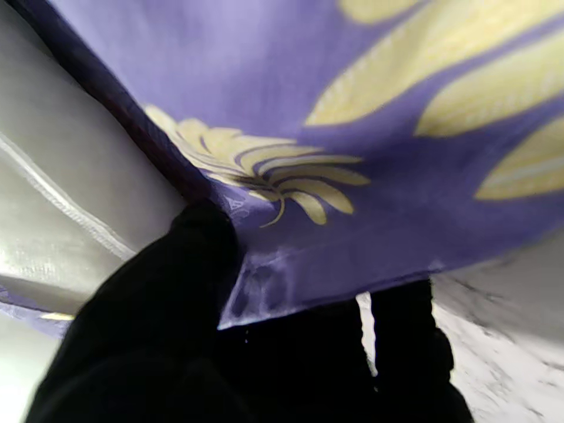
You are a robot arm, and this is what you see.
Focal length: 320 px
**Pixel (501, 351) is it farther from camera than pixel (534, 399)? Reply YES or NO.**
NO

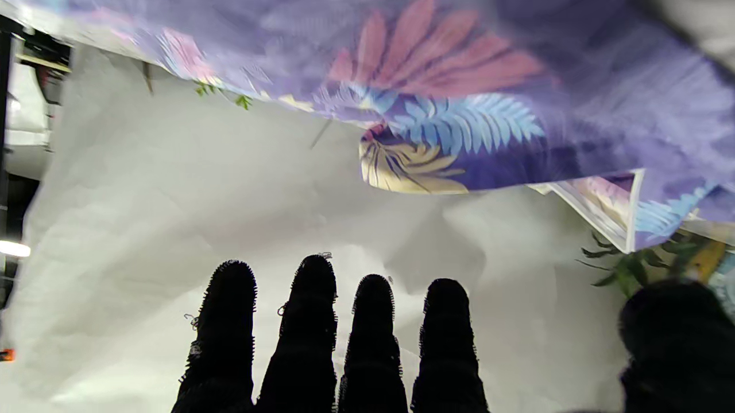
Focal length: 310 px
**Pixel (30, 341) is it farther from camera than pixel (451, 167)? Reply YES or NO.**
YES

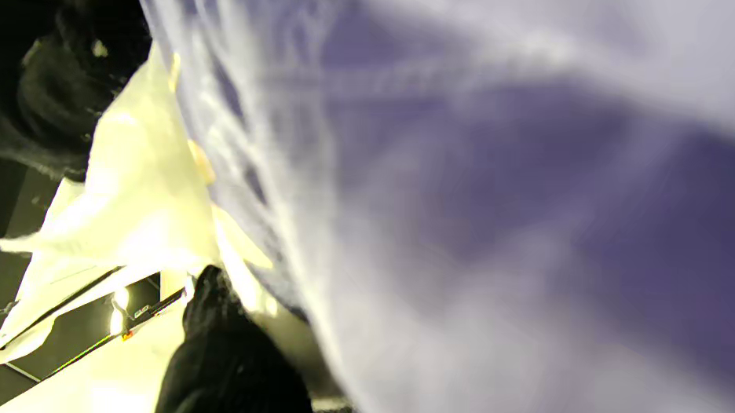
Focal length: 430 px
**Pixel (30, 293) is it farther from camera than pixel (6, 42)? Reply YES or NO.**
YES

